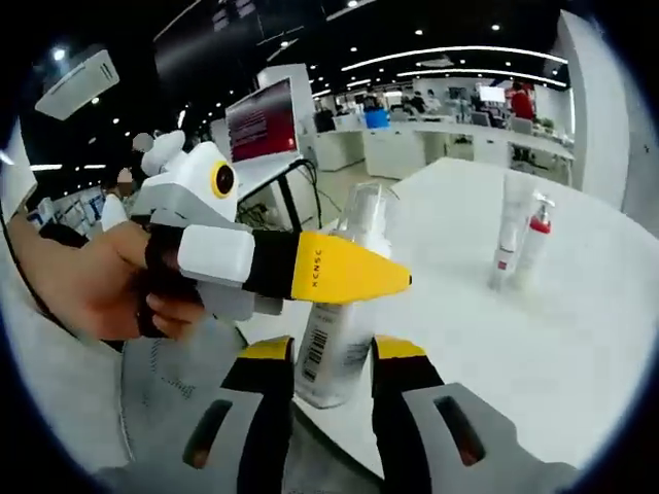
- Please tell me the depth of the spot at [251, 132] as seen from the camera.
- Somewhere near 0.598 meters.
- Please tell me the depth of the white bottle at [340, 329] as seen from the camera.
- Somewhere near 0.090 meters.
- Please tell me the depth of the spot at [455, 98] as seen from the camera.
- Somewhere near 3.816 meters.
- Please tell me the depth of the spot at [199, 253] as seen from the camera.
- Somewhere near 0.076 meters.
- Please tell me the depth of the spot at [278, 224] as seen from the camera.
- Somewhere near 2.099 meters.
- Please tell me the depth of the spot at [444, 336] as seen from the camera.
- Somewhere near 0.254 meters.
